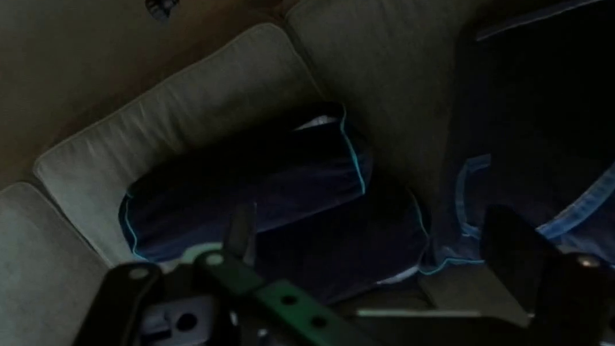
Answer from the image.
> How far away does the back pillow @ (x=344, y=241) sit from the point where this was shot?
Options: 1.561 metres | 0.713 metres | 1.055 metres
0.713 metres
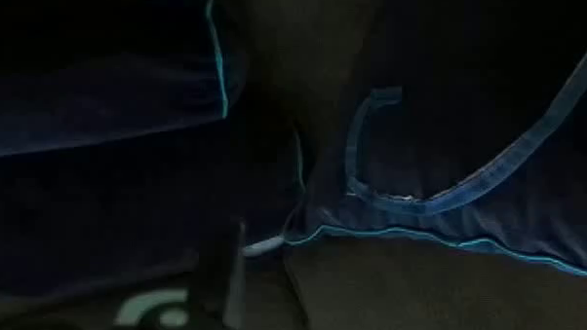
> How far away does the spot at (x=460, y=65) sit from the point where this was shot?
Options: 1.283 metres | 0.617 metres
0.617 metres
